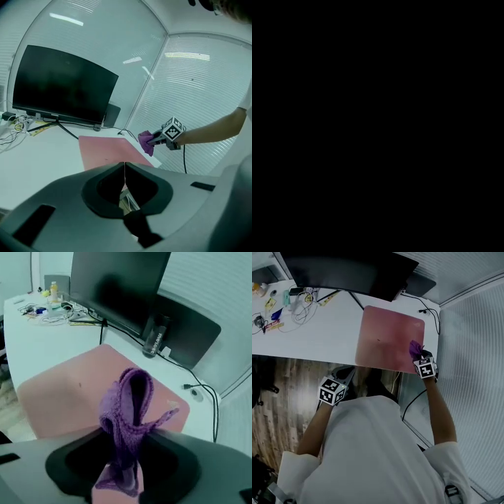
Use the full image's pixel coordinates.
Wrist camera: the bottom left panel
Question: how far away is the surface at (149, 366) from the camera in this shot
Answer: Estimated at 45.4 cm.

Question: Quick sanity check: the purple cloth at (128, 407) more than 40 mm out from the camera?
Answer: Yes.

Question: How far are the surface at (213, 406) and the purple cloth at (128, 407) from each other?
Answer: roughly 48.3 cm

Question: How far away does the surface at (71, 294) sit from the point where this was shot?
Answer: Depth: 53.5 cm.

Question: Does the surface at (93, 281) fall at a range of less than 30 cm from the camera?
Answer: No.

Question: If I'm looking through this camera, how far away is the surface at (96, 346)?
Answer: 46.4 cm, roughly.

